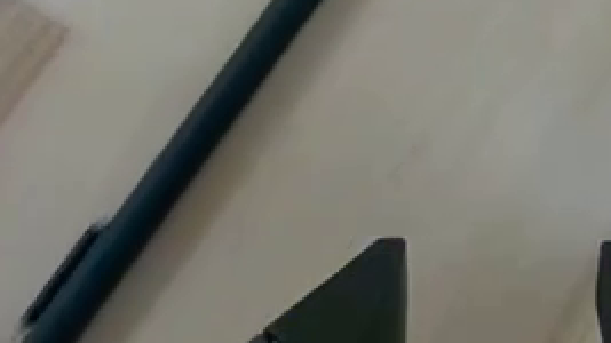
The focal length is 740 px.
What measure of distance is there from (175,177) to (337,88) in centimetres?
4.7

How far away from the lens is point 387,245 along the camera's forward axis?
10.3cm

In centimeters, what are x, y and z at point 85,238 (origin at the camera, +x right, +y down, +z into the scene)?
(-5.5, 1.7, 20.2)

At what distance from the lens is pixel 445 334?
0.188m

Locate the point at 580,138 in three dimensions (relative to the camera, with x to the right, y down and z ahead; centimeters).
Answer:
(7.1, -0.8, 18.4)

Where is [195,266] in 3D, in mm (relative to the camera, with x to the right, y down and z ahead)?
(-27, 24, 199)

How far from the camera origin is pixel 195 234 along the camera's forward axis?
199 millimetres

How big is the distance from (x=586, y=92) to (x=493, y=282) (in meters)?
0.055

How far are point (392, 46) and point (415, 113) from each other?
0.018m

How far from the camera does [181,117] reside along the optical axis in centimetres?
20.1

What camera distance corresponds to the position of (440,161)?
19.0 cm

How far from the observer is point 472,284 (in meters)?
0.187

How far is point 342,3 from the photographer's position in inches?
7.67

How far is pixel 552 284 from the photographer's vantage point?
18.4 cm

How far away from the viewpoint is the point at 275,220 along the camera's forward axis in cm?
19.6

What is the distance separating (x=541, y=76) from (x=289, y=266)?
82mm

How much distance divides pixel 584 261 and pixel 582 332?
0.018 metres

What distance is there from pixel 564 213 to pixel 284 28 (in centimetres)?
8.7
